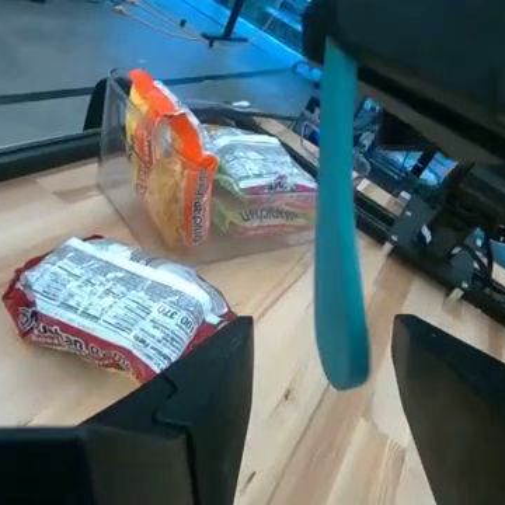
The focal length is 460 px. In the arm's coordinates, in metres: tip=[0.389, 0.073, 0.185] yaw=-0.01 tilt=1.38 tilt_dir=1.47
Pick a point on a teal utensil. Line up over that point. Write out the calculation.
Teal utensil: pixel (337, 211)
Going straight down, the gripper lands at: (331, 336)
Offset right in the picture ~ -0.012 m
Offset up in the picture ~ 0.009 m
Picture right, in the arm's axes = (cos(yaw), sin(yaw)) = (cos(-0.01), sin(-0.01)) = (1.000, -0.010)
Picture up, in the arm's axes = (-sin(yaw), cos(yaw)) = (0.010, 1.000)
Move = offset right * picture right + offset up * picture up = -0.012 * (1.000, -0.010) + 0.009 * (0.010, 1.000) = (-0.012, 0.009) m
New position = tip + move = (0.389, 0.073) + (-0.012, 0.009) = (0.377, 0.082) m
Distance to move = sqrt((-0.012)**2 + 0.009**2) = 0.015 m
Already lined up (within 0.02 m)? 0.015 < 0.02, so yes
